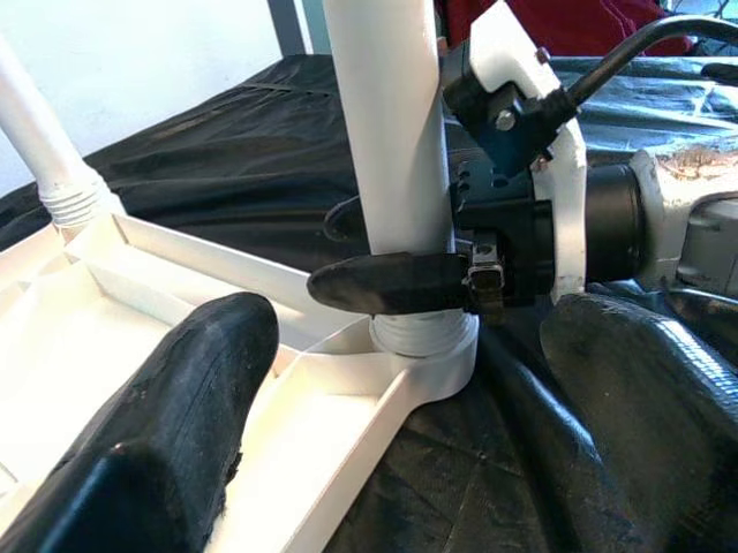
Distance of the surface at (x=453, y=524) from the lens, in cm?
20.4 centimetres

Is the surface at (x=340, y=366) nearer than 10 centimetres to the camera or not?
nope

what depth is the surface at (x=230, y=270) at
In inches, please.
14.0 inches

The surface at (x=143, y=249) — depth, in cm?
42.7 centimetres

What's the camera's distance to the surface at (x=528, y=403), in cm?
23.6 centimetres

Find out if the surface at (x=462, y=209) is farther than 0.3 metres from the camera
nope

